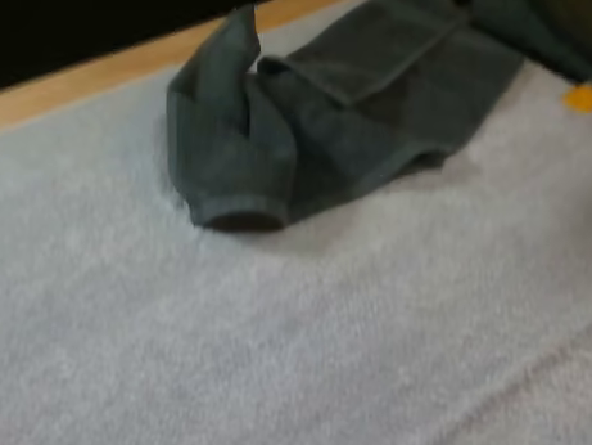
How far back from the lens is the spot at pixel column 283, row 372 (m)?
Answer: I'd say 0.470m.
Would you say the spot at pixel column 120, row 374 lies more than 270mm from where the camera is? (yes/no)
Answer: Yes
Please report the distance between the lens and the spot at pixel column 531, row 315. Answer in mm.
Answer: Close to 500mm.
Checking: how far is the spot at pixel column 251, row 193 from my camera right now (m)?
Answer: I'd estimate 0.536m.
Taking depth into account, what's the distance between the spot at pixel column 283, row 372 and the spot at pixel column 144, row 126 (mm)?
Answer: roughly 264mm
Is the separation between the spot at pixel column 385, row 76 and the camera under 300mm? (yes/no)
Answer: No
